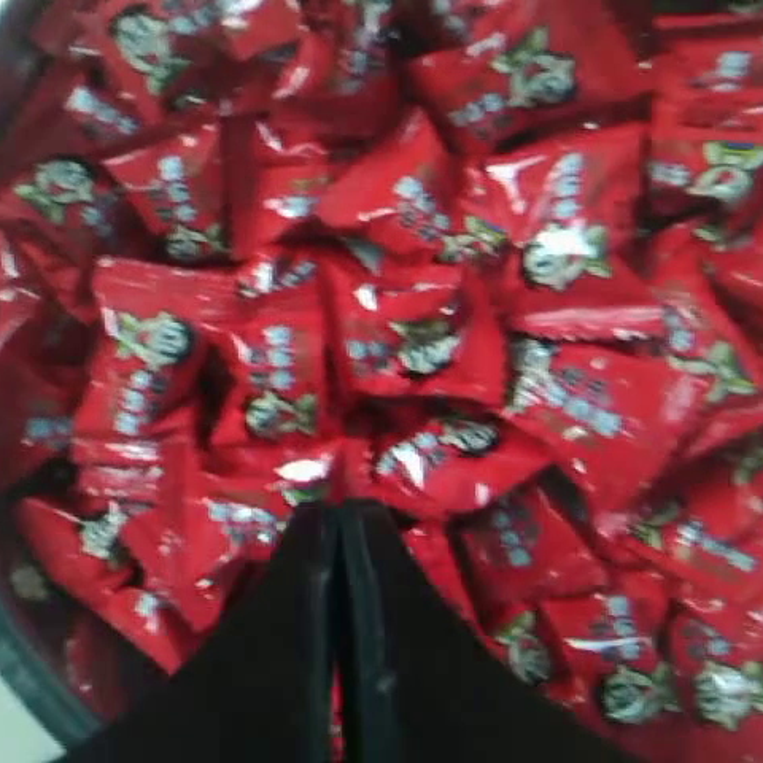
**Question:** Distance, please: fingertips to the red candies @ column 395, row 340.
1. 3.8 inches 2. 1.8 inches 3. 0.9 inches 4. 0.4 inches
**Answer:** 2

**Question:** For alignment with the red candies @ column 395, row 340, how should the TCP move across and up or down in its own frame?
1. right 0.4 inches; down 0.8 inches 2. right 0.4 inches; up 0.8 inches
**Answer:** 2

